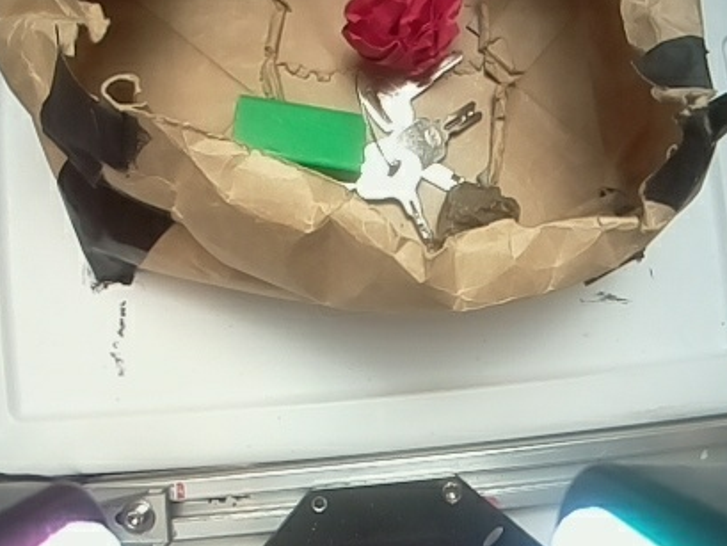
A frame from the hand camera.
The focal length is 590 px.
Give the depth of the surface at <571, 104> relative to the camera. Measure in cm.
29.7 centimetres.
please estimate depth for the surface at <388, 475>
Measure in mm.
Around 270 millimetres.
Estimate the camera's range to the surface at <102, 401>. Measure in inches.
10.6 inches.
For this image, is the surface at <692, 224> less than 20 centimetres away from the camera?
No
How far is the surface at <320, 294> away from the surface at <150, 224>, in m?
Just about 0.074 metres.
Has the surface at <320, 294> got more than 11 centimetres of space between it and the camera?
Yes
